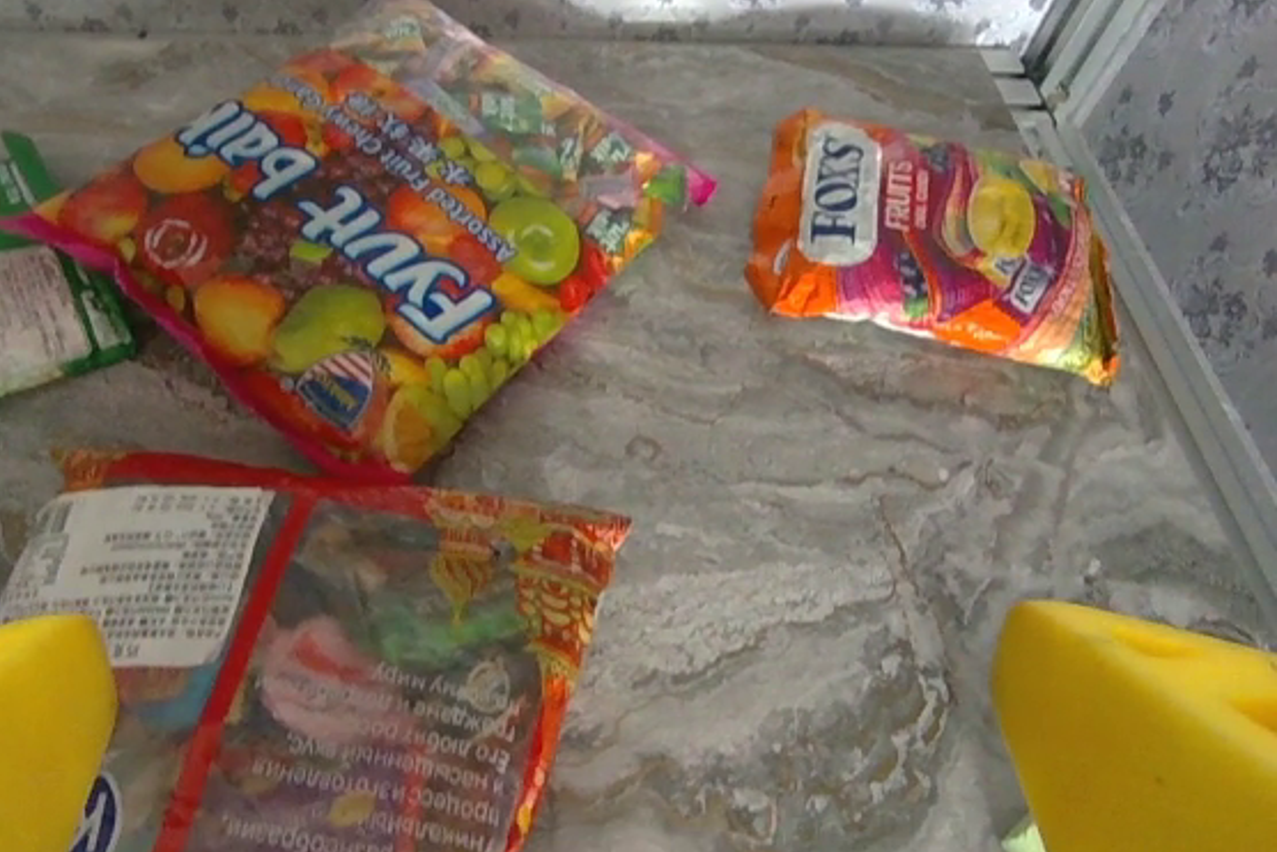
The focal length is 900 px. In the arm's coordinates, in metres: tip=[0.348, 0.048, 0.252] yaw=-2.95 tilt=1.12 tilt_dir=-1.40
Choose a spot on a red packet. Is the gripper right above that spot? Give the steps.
Red packet: pixel (384, 660)
Where the gripper would land: below the picture
Gap right in the picture ≈ -0.045 m
Gap up in the picture ≈ 0.058 m
Picture right, in the arm's axes = (cos(yaw), sin(yaw)) = (cos(-2.95), sin(-2.95)) = (-0.982, -0.190)
Picture up, in the arm's axes = (-sin(yaw), cos(yaw)) = (0.190, -0.982)
Move = gap right × picture right + gap up × picture up = -0.045 × (-0.982, -0.190) + 0.058 × (0.190, -0.982) = (0.055, -0.048) m
Goal = tip + move = (0.348, 0.048) + (0.055, -0.048) = (0.403, 0.000) m
Distance to move = √(0.055² + (-0.048)²) = 0.073 m
Lined up (within 0.02 m)? 0.073 ≥ 0.02, so no
